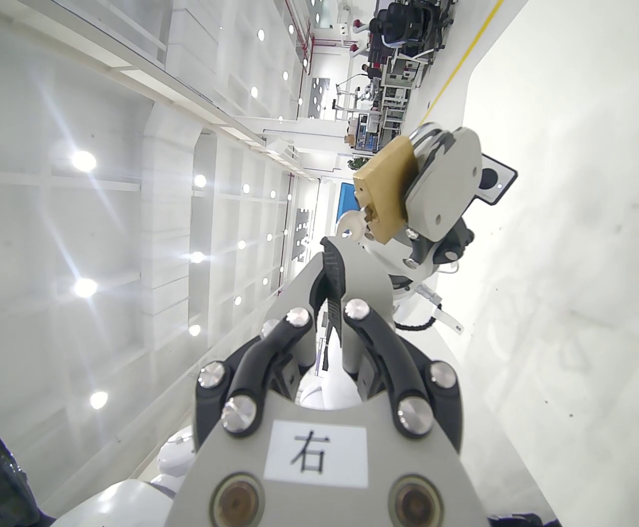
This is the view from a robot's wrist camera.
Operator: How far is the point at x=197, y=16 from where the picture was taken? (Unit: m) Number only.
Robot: 3.42
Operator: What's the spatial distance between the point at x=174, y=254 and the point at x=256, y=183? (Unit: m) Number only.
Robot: 2.72
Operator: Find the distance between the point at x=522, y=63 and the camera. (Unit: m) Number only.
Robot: 0.32
